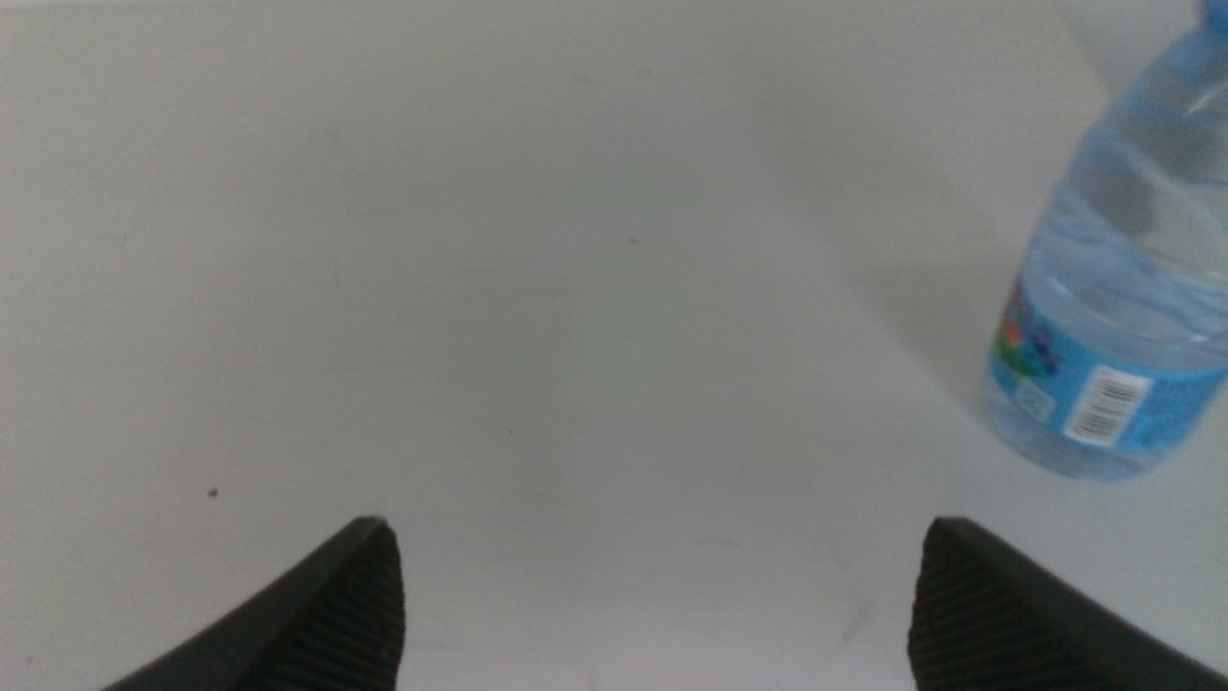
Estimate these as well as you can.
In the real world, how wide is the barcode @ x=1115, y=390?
1.6 cm
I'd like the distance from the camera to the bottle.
24.4 cm
